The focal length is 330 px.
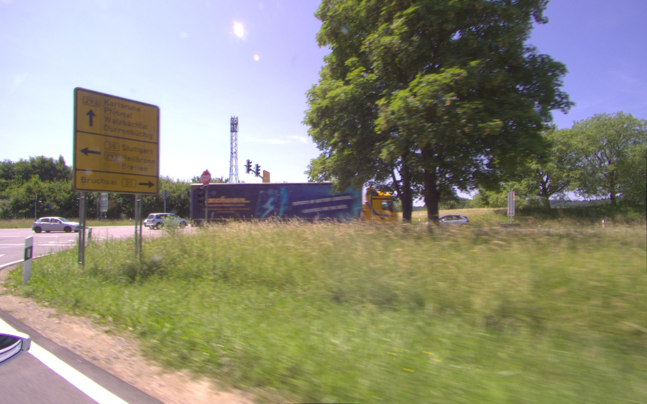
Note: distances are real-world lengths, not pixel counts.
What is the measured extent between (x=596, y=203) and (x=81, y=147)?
5590 cm

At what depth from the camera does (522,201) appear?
135 ft

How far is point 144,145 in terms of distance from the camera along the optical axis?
9305 millimetres

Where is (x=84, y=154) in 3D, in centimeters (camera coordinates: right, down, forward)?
(-600, -130, 829)

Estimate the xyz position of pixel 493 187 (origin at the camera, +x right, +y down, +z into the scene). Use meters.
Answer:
(6.20, -0.75, 12.08)

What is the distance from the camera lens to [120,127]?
29.2 feet

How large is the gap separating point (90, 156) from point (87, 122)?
83 centimetres

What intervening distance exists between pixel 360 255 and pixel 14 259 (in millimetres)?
11836

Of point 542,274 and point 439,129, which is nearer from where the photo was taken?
point 542,274

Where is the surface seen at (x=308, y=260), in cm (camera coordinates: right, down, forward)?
(-31, 104, 688)

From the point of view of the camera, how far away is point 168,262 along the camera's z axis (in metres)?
7.66

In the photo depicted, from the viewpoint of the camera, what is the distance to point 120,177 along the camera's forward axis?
29.0 ft

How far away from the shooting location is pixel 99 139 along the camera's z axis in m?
8.54

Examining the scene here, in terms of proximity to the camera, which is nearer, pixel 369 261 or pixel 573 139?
pixel 369 261

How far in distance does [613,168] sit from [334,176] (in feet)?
138

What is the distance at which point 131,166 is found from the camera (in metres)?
9.04

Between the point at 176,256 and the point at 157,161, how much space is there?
315 centimetres

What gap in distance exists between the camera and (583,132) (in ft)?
138

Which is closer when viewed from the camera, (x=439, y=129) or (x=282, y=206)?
(x=439, y=129)

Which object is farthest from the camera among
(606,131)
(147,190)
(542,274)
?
(606,131)

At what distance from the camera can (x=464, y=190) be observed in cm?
1518

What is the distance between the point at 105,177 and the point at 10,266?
434 cm

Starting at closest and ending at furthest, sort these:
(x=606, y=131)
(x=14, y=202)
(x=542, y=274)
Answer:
(x=542, y=274)
(x=606, y=131)
(x=14, y=202)
